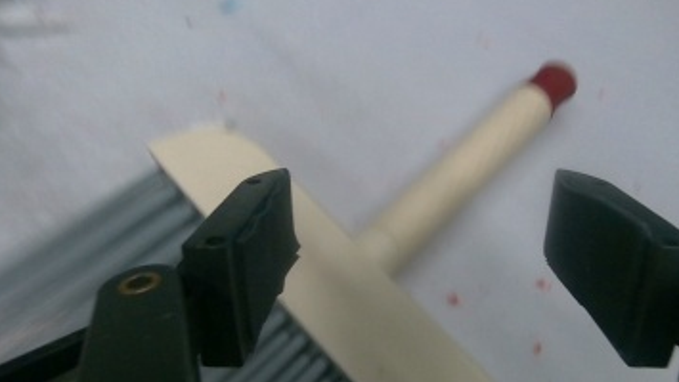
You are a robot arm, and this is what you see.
- Imagine a barrier running down the right edge of the frame. Which would be nearer to it sideways, the cream block at (347,291) or the handle?
- The handle.
- If a pointer landed on the handle when it was meant for the cream block at (347,291), which direction would correct it, right or left?
- Left.
- Sliding a ruler held flat across the picture from its top edge downward, which of the handle or the cream block at (347,291) does the ruler reach first?
- The handle.
